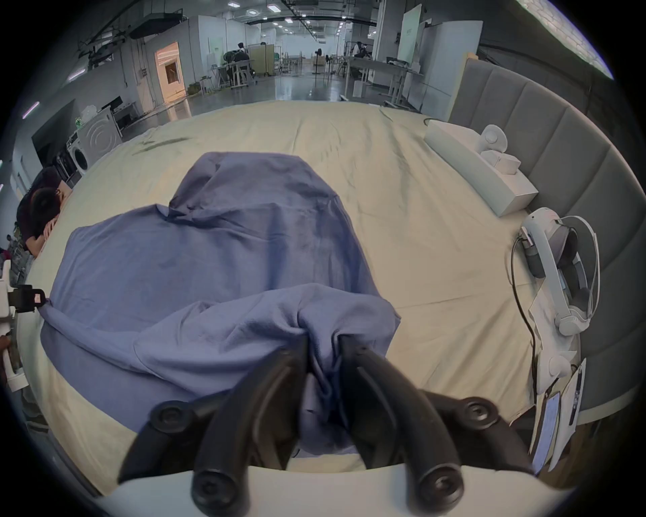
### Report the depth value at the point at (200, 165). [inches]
7.9

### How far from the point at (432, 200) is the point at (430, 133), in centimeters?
26.3

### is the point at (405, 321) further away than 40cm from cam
No

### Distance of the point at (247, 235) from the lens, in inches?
8.0

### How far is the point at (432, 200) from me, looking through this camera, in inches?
10.3

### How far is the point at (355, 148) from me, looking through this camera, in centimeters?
32.9

